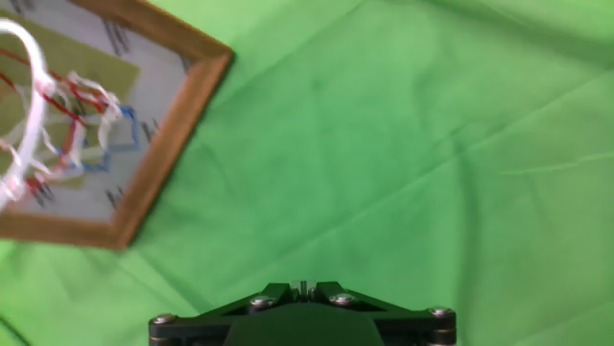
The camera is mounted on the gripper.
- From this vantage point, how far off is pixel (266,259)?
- It's 454 mm away.
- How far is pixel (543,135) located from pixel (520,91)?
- They're about 44 mm apart.
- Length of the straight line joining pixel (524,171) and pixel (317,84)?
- 210 mm or so.
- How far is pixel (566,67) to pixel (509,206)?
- Approximately 130 mm.
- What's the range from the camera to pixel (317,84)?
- Maybe 436 mm.
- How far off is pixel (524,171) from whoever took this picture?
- The camera is 392 mm from pixel (524,171).
